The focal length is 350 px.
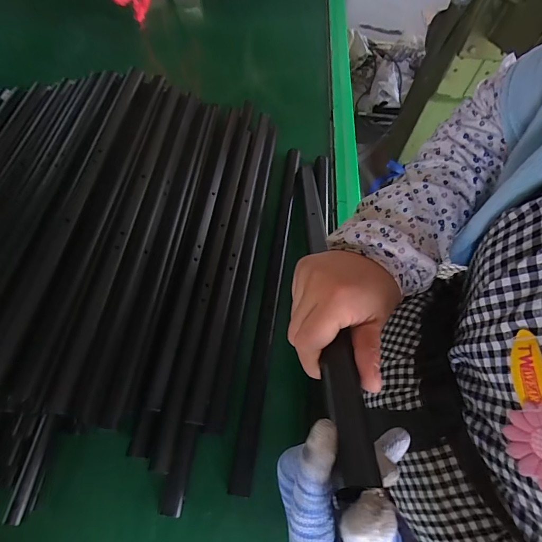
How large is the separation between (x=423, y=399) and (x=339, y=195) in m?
0.367

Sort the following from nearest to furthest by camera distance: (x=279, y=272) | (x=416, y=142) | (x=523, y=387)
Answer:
(x=523, y=387) → (x=279, y=272) → (x=416, y=142)

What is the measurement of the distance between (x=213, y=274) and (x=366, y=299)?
275mm

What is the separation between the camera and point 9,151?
53.8cm

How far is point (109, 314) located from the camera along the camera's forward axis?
0.417 m

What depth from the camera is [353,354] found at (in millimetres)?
236

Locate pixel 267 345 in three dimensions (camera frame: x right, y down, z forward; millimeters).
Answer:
(-4, 98, 458)

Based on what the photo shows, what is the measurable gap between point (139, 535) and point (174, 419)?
110 millimetres

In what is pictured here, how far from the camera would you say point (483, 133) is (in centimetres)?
30.4

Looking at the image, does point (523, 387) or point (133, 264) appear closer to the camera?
point (523, 387)

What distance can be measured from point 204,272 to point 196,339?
94mm

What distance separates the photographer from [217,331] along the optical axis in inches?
17.39

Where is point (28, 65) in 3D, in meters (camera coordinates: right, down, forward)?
(-0.602, -0.510, 0.870)

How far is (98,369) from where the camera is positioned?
1.247ft

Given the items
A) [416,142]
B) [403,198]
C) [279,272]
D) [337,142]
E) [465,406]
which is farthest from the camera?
[416,142]

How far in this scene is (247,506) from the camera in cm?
37.6

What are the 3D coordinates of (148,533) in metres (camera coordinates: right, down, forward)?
(-0.123, 0.265, 0.354)

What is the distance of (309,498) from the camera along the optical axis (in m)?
0.176

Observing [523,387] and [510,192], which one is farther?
[510,192]

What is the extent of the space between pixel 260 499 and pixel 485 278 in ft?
1.062

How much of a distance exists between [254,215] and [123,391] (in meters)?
0.301

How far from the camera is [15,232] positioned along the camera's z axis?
1.518 feet

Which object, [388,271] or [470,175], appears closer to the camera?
[388,271]
